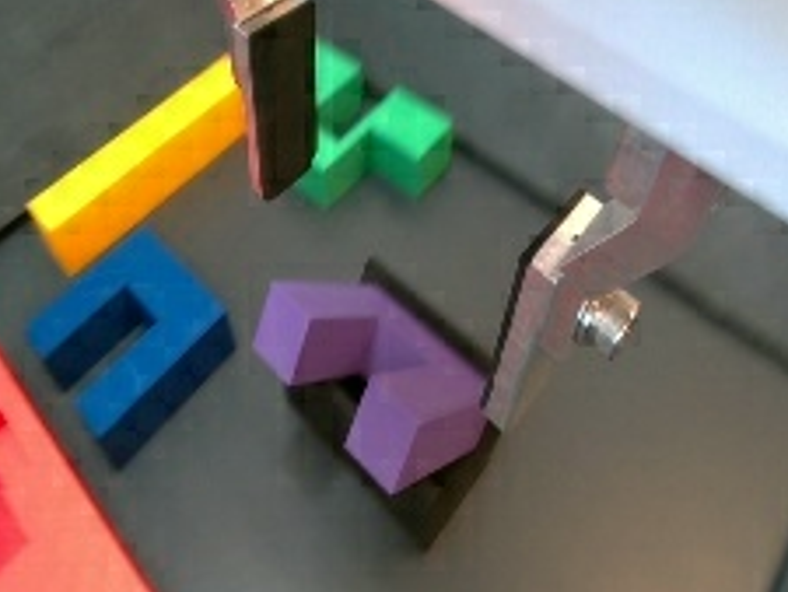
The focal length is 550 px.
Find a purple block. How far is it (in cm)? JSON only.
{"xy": [418, 415], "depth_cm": 24.4}
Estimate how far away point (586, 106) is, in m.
0.413
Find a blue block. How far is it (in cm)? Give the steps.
Position in the image: (141, 288)
Opposite edges: (74, 287), (183, 401)
Size in the image = sqrt((183 - 74)**2 + (401 - 287)**2) = 158 px
True size ~ 10.2 cm
Distance from the camera = focal length * true size / size in the image = 550 * 10.2 / 158 = 35.5 cm
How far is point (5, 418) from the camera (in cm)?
31.4
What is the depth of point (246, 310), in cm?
40.4
